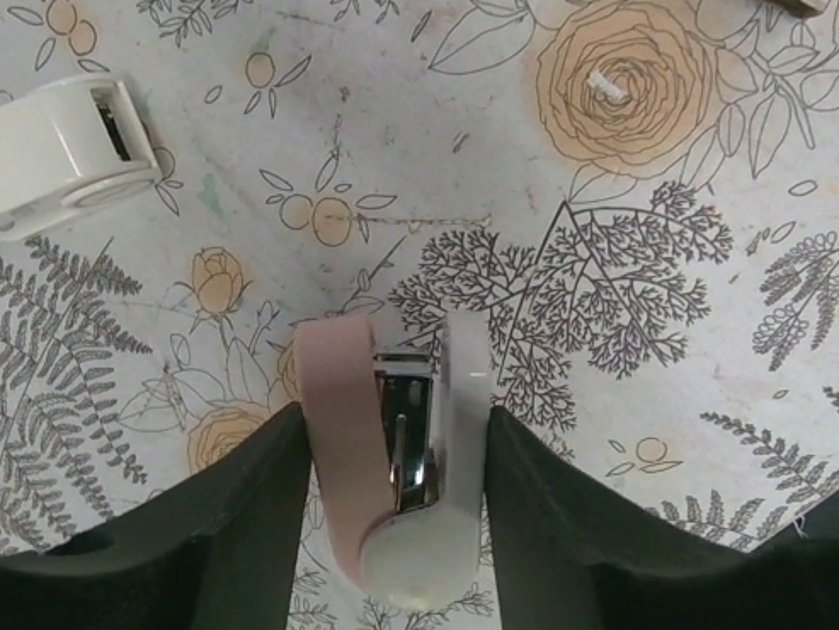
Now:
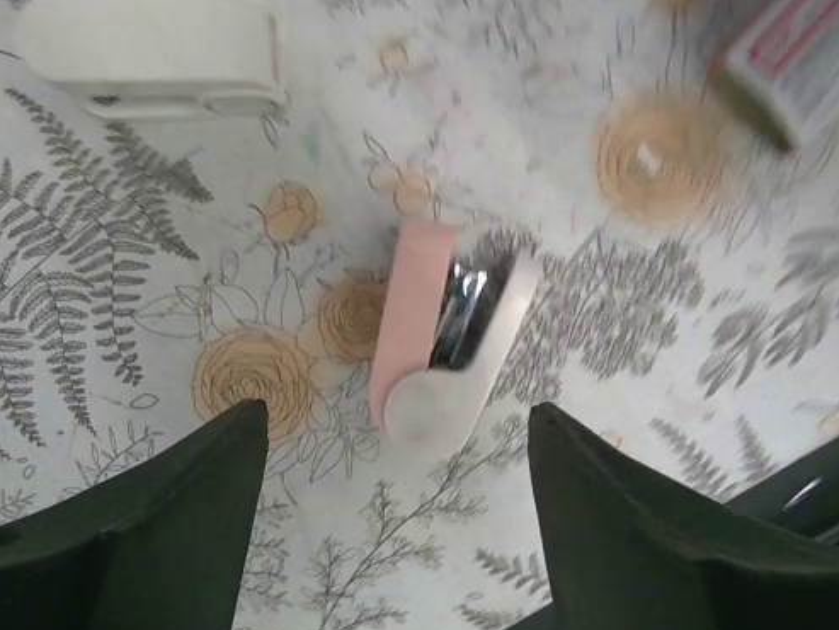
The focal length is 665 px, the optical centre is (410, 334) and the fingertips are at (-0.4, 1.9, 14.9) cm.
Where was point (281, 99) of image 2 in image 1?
[146, 174]
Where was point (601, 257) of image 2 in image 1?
[579, 233]
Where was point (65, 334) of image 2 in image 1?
[70, 449]
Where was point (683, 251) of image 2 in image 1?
[689, 194]
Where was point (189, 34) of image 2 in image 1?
[11, 151]
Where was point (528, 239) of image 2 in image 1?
[481, 236]
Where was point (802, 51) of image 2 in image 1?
out of view
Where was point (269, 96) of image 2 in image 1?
[127, 179]
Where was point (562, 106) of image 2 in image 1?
[473, 54]
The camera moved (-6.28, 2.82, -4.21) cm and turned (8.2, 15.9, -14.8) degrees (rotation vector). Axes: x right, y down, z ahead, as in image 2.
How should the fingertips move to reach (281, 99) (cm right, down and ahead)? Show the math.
Match in image 1: (146, 174)
Lens distortion: small
Corrected for the turn = (146, 174) rotated by (-8.2, -15.9, 14.8) degrees = (-37, 160)
Parallax in x = -37 - 281 = -318 px
Pixels from centre = -37 - 410 = -447 px
Depth = (focal length · move right - pixels from centre · move ahead) / parallax = (665 · (-6.28) - (-447) · (-4.21)) / (-318) = (-4176.2 - 1881.87) / (-318) = -6058.07 / (-318) = 19.1 cm
Right of the camera = (x - centre x) · depth / focal length = (281 - 410) · 19.1 / 665 = -3.7 cm
Down from the camera = (y - centre y) · depth / focal length = (99 - 334) · 19.1 / 665 = -6.7 cm
Offset = (right, down, depth) - fingertips = (-3.7, -6.7, 19.1) - (-0.4, 1.9, 14.9) = (-3.3, -8.6, 4.2) cm
Between the fingers? no
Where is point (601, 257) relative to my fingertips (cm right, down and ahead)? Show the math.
Match in image 1: (579, 233)
Lens distortion: small
Corrected for the turn = (579, 233) rotated by (-8.2, -15.9, 14.8) degrees = (399, 351)
Parallax in x = 399 - 601 = -202 px
Pixels from centre = 399 - 410 = -11 px
Depth = (focal length · move right - pixels from centre · move ahead) / parallax = (665 · (-6.28) - (-11) · (-4.21)) / (-202) = (-4176.2 - 46.31) / (-202) = -4222.51 / (-202) = 20.9 cm
Right of the camera = (x - centre x) · depth / focal length = (601 - 410) · 20.9 / 665 = 6.0 cm
Down from the camera = (y - centre y) · depth / focal length = (257 - 334) · 20.9 / 665 = -2.4 cm
Offset = (right, down, depth) - fingertips = (6.0, -2.4, 20.9) - (-0.4, 1.9, 14.9) = (6.4, -4.3, 6.0) cm
Between the fingers? no
